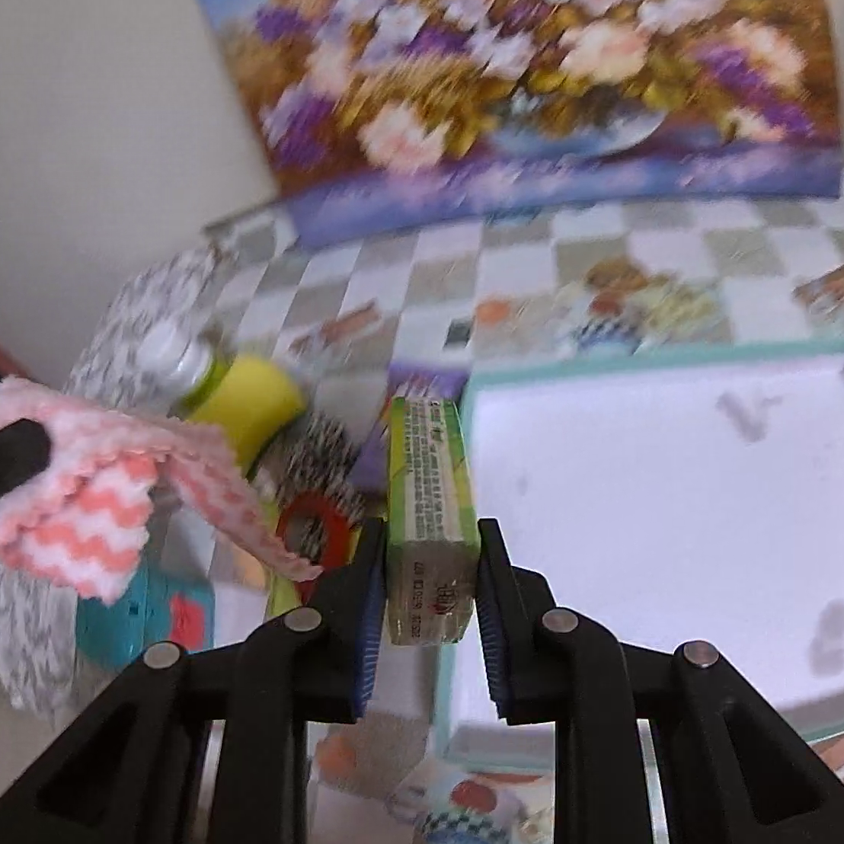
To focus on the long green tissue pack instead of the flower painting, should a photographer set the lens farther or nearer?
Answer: Nearer.
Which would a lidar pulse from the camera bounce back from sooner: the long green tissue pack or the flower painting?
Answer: The long green tissue pack.
